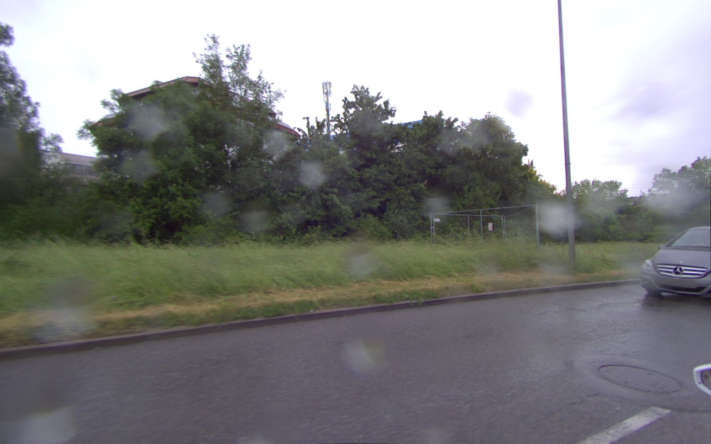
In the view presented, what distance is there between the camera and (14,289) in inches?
202

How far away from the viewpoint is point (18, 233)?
15785mm

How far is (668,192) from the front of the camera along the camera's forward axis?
163ft

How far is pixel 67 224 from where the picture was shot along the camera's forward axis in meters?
17.6

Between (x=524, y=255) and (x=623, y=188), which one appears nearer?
(x=524, y=255)

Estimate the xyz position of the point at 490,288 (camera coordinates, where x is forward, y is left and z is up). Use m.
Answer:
(7.61, -2.77, -1.29)

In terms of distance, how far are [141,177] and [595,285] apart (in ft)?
59.2

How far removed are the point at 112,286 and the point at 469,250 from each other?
8.21m

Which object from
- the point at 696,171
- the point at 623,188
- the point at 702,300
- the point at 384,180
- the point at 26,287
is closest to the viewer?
the point at 26,287

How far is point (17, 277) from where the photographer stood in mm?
5649

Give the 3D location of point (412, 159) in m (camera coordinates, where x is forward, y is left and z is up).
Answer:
(26.47, -3.93, 4.55)

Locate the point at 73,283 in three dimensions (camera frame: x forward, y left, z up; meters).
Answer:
(5.39, 4.21, -0.84)

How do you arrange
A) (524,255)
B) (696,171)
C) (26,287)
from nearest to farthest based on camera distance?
(26,287) < (524,255) < (696,171)

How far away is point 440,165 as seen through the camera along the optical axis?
26.5 metres

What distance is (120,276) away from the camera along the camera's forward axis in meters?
5.71

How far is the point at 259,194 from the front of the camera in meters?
19.6

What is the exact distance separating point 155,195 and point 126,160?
2155 millimetres

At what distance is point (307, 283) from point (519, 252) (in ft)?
20.1

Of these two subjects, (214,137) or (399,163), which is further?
(399,163)

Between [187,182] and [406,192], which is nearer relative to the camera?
[187,182]

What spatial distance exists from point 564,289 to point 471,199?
17.6m

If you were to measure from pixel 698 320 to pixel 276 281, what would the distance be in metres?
8.80

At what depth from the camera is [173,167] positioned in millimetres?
16936
